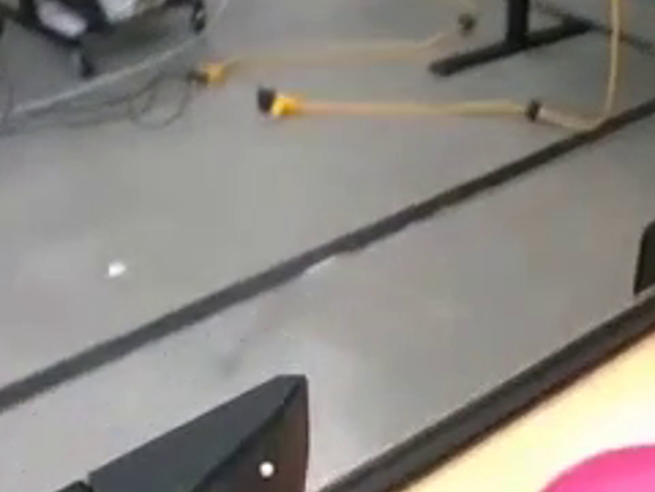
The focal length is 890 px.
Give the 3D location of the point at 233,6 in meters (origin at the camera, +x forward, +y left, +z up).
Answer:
(3.748, 0.367, 0.977)

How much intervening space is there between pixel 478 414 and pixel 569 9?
10.728 ft

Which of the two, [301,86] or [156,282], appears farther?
[301,86]

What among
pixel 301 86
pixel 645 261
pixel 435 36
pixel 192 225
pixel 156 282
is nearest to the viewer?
pixel 645 261

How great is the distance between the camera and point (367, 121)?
2.898m

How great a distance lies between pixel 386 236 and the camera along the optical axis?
2337 millimetres

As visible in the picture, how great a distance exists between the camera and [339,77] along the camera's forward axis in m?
3.183

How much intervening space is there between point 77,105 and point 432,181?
125.5 cm

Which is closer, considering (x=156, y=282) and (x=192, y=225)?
(x=156, y=282)

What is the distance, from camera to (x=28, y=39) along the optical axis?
139.88 inches

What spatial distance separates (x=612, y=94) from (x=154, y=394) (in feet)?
6.205

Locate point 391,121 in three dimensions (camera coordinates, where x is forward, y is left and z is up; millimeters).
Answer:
(2889, -218, 403)

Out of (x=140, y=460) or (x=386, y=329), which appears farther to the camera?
(x=386, y=329)

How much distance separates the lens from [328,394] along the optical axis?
1862mm

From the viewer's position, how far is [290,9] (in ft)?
12.168

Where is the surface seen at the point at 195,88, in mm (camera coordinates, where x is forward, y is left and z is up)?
(3143, 436, 535)

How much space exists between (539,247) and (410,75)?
112.2cm

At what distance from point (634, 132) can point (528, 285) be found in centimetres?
91.0

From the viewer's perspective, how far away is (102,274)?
228.2cm

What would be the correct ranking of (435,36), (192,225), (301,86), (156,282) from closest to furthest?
(156,282) < (192,225) < (301,86) < (435,36)

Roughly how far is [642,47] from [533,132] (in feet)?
2.791

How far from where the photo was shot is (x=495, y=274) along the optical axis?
216.9 centimetres

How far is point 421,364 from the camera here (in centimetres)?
191.2
